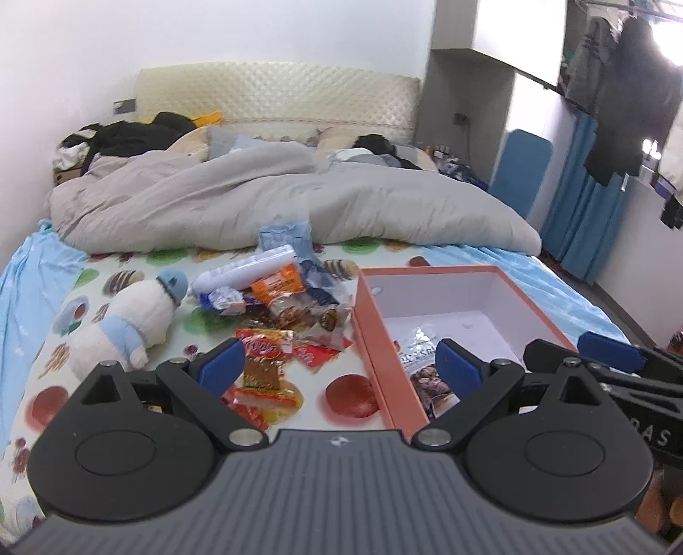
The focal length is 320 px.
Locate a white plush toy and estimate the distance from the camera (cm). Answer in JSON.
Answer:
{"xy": [128, 325], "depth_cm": 39.2}

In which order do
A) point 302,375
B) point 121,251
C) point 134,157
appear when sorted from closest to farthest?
point 302,375 → point 121,251 → point 134,157

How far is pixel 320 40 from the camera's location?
1606 millimetres

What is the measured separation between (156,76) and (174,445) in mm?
2102

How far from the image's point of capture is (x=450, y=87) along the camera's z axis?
1.844 meters

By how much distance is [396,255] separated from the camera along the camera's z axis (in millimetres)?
838

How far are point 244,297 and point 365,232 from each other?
40.2 cm

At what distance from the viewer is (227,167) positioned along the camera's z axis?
802mm

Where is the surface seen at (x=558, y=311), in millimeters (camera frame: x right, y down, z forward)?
(562, 113, 684)

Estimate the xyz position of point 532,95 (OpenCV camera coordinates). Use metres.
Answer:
(1.202, -1.090, 1.532)

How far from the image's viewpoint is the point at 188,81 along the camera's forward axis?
1.489 meters

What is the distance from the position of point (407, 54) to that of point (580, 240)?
177.9 cm

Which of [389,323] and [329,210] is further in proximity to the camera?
[329,210]

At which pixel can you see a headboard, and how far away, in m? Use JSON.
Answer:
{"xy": [277, 94], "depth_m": 1.677}

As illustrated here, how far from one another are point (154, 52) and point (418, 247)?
6.394ft

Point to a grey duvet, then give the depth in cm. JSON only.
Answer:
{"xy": [277, 201], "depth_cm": 78.0}

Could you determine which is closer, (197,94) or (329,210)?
(329,210)

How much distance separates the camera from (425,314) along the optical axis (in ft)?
2.085

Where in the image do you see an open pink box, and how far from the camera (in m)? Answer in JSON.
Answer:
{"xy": [366, 325], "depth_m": 0.508}

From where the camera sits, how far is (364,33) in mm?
1626

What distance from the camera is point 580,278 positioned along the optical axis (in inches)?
74.20
